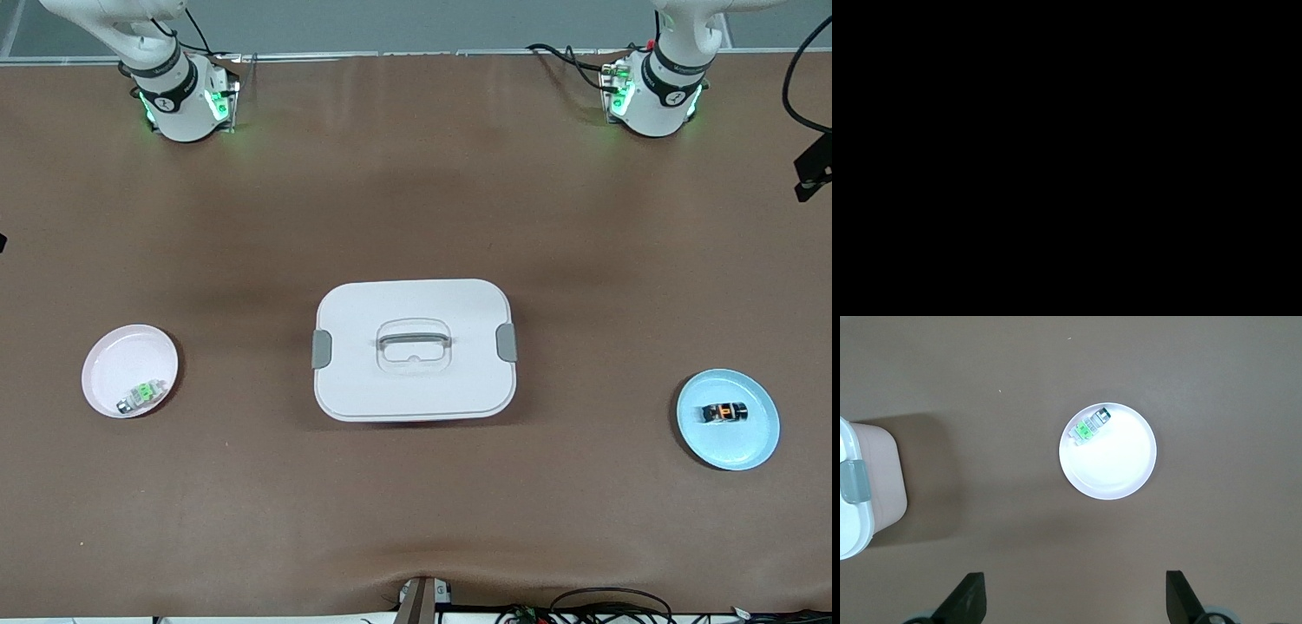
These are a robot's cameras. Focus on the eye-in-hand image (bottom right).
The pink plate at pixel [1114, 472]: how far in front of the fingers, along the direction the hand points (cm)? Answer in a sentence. The fingertips would draw level with the pink plate at pixel [1114, 472] after a forward move of 44.2 cm.
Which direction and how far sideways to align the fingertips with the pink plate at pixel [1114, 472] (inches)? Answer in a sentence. To be in line with the pink plate at pixel [1114, 472], the fingertips should slide 2.0 in to the right.
